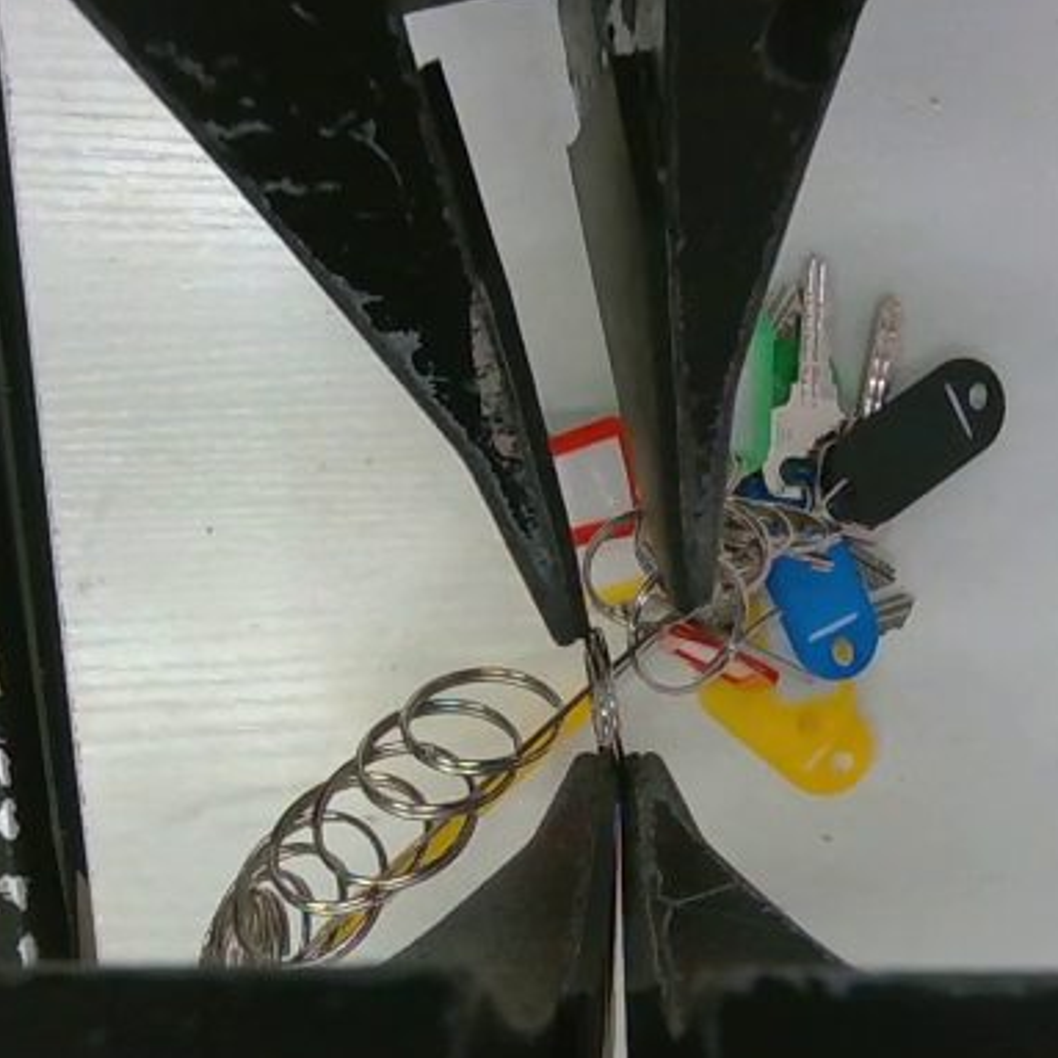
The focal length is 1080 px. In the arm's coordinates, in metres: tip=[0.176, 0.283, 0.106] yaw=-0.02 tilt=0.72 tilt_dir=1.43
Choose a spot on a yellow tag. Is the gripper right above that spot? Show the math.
Yellow tag: pixel (816, 744)
Where the gripper would land: (579, 654)
Gap right in the picture: about 0.054 m
Gap up in the picture: about -0.022 m
Picture right, in the arm's axes = (cos(yaw), sin(yaw)) = (cos(-0.02), sin(-0.02)) = (1.000, -0.020)
Picture up, in the arm's axes = (-sin(yaw), cos(yaw)) = (0.020, 1.000)
Move = gap right * picture right + gap up * picture up = 0.054 * (1.000, -0.020) + (-0.022) * (0.020, 1.000) = (0.054, -0.023) m
Goal = tip + move = (0.176, 0.283) + (0.054, -0.023) = (0.230, 0.260) m
Distance to move = sqrt(0.054^2 + (-0.023)^2) = 0.059 m
Lined up (within 0.02 m)? 0.059 >= 0.02, so no
